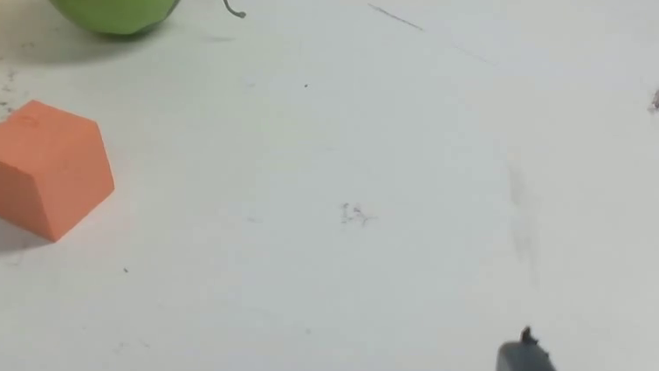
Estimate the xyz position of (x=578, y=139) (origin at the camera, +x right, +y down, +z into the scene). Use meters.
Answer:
(0.106, -0.020, 0.344)

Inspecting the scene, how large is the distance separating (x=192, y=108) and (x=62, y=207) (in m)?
0.089

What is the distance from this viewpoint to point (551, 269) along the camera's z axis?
11.38 inches

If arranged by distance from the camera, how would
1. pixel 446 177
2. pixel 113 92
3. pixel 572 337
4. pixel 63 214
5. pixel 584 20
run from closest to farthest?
pixel 572 337 < pixel 63 214 < pixel 446 177 < pixel 113 92 < pixel 584 20

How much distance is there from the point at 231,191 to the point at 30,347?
100 mm

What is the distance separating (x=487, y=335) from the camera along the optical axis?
0.268 metres

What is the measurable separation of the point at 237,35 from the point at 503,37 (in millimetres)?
135

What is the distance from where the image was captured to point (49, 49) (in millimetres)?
409

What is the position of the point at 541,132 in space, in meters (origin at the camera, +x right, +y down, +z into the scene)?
(0.092, -0.023, 0.348)

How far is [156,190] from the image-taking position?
326 mm

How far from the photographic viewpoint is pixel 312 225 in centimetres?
30.8

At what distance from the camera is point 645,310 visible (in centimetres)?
27.4

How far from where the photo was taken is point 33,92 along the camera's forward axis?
0.381m

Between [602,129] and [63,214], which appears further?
[602,129]

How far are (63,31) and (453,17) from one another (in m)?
0.207

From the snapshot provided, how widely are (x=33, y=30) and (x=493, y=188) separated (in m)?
0.262

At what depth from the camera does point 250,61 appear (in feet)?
1.301

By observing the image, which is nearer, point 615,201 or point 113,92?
point 615,201

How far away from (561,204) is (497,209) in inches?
0.99

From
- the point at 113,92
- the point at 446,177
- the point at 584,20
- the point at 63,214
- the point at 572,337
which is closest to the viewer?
the point at 572,337

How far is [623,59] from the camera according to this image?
38.7 cm

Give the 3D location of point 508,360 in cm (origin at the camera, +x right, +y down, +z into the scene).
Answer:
(2.4, 2.3, 10.5)

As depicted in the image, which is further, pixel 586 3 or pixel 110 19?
pixel 586 3
